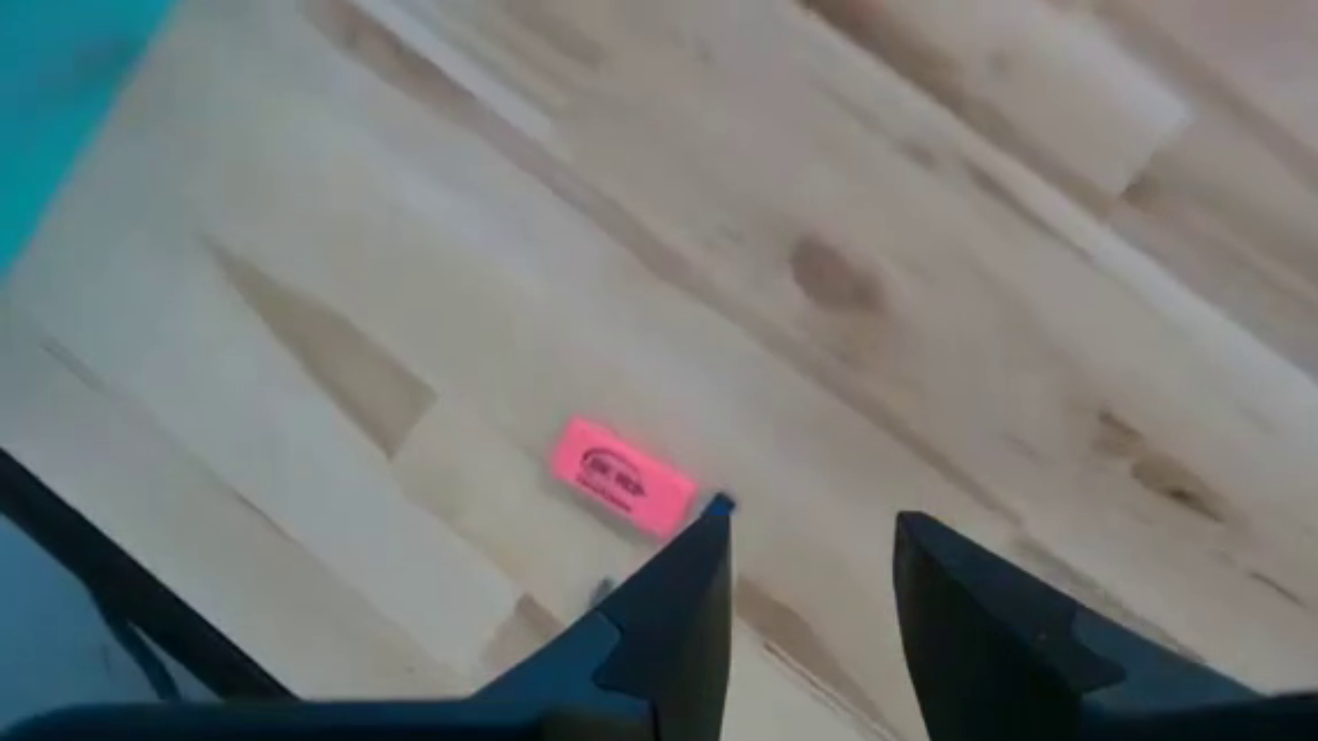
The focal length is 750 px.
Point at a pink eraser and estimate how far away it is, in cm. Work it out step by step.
Location: (631, 482)
Opposite edges: (559, 440), (684, 514)
Apparent span = √((684 - 559)² + (514 - 440)²) = 145 px
Actual span ≈ 5.2 cm
Depth = focal length · actual span / apparent span = 750 · 5.2 / 145 = 26.9 cm
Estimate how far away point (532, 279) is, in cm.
26.2
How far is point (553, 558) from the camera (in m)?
0.267
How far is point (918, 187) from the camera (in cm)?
24.2
